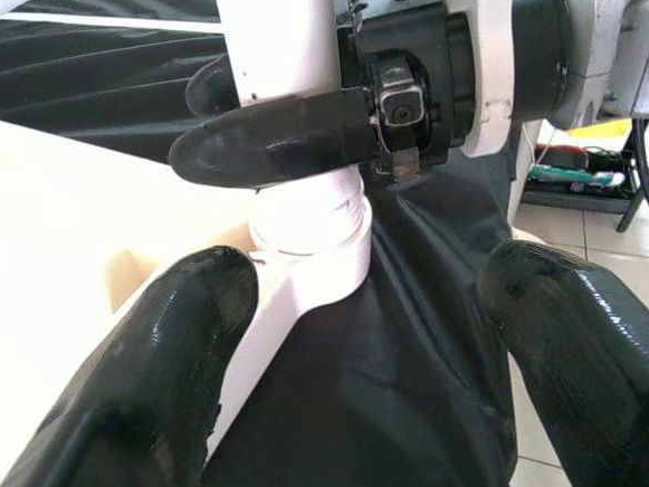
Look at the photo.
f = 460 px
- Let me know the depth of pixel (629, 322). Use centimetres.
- 6.3 cm, roughly.
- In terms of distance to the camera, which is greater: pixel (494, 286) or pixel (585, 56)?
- I think pixel (585, 56).
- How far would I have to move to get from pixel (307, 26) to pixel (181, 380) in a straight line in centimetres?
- Looks like 10.9 cm.
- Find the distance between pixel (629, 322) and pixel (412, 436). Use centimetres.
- Close to 13.0 cm.
